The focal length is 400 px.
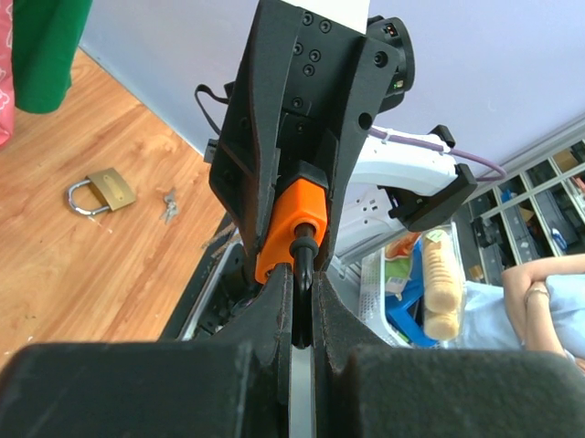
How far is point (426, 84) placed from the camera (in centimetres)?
71.5

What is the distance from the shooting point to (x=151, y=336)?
0.573m

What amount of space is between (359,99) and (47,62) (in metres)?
0.435

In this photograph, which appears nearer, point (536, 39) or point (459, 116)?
point (536, 39)

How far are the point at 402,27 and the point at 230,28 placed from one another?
0.534 m

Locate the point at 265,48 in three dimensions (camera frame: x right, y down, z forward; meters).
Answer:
(-0.012, -0.079, 0.183)

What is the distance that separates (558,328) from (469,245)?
3.782 metres

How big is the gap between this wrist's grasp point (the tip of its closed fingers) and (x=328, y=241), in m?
0.026

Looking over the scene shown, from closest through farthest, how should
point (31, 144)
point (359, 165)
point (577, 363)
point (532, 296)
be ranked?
point (359, 165) → point (31, 144) → point (577, 363) → point (532, 296)

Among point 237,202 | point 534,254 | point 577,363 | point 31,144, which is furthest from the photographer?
point 534,254

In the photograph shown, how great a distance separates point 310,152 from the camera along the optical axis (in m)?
0.223

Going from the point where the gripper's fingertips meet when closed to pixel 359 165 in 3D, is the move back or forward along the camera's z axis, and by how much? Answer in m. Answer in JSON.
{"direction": "forward", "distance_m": 0.272}

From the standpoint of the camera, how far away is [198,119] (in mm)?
859

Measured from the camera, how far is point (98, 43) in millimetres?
799

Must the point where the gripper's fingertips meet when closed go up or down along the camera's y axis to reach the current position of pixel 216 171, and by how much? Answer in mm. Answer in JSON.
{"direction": "up", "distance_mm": 46}

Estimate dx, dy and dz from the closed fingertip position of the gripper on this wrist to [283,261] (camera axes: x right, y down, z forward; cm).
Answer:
(-0.7, -0.3, 1.3)

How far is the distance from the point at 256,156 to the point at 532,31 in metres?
0.669

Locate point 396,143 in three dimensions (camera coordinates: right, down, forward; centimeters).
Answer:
(11.9, -8.6, 44.8)

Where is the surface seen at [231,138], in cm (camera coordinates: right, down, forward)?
(-3.1, -4.2, 20.5)

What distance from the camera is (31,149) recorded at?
0.584m

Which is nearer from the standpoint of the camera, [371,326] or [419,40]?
[419,40]

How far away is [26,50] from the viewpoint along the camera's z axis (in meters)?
0.455

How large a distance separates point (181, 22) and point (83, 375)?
82.5 cm

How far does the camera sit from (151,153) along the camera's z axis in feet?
2.442

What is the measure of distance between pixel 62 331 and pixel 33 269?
3.48 inches

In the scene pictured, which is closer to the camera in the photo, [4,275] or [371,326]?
[4,275]

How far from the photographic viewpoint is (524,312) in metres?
1.068
